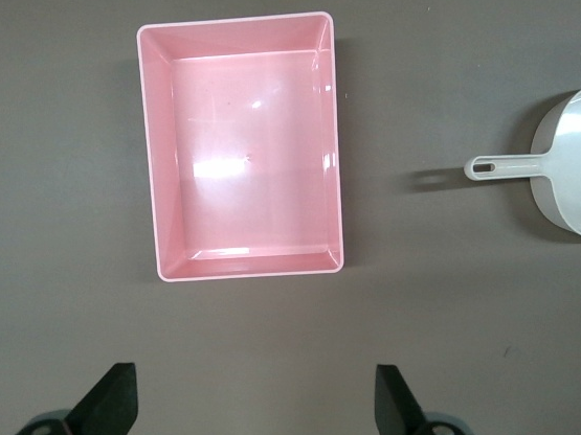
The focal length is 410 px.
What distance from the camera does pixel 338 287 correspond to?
62.3 centimetres

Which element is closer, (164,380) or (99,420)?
(99,420)

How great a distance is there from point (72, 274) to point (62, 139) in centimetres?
20.7

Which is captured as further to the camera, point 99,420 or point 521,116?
point 521,116

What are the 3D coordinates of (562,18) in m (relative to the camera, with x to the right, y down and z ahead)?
(0.392, -0.287, 0.602)

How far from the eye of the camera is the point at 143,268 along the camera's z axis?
0.618m

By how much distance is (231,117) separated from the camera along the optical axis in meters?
0.606

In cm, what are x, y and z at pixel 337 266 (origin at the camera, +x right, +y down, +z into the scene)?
(6.1, 6.3, 52.6)

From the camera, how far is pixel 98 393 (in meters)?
0.121

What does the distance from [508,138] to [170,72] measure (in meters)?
0.509

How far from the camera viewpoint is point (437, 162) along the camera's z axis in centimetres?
61.4

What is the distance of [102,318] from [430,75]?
2.038 feet

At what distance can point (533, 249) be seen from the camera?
24.54 inches

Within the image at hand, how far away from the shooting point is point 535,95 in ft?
1.998

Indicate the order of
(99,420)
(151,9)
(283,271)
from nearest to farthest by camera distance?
(99,420) → (283,271) → (151,9)

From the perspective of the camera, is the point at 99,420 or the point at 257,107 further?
the point at 257,107

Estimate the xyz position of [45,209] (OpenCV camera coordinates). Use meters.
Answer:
(-0.376, -0.012, 0.611)

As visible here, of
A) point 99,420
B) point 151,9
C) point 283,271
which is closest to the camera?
point 99,420

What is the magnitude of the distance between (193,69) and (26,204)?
328mm

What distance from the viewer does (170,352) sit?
2.055ft

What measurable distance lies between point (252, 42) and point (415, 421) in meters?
0.551

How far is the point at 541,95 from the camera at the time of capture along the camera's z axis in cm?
60.9

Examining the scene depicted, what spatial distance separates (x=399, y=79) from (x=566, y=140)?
265 millimetres
